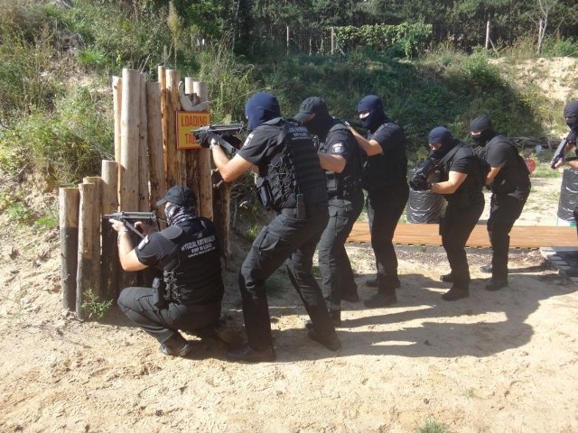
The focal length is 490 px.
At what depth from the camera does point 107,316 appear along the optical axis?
4359 mm

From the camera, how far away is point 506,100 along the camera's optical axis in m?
16.4

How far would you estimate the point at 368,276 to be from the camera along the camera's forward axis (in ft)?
19.4

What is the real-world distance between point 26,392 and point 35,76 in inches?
186

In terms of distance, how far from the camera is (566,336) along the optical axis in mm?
4348

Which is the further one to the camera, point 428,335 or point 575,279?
point 575,279

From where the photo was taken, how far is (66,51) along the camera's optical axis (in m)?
7.83

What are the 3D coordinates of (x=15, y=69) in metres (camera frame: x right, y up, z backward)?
(-3.61, 1.94, -6.52)

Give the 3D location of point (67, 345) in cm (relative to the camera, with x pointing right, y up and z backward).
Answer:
(-177, -104, -395)

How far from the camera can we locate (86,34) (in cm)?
819

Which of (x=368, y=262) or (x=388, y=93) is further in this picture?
(x=388, y=93)

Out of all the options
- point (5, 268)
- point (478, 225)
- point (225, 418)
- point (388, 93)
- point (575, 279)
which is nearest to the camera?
point (225, 418)

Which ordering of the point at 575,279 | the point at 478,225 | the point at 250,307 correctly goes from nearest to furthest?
the point at 250,307 < the point at 575,279 < the point at 478,225

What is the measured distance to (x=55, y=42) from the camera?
26.0 ft

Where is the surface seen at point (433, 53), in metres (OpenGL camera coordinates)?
(5.43, 6.14, -18.58)

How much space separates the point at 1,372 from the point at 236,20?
11550mm

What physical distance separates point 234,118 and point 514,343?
5572 mm

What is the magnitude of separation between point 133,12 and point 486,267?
824 cm

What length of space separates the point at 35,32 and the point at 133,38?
148cm

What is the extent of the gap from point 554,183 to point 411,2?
16.5 metres

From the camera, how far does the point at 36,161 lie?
5.23 metres

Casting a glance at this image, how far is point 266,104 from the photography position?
374cm

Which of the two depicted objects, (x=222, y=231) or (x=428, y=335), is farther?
(x=222, y=231)
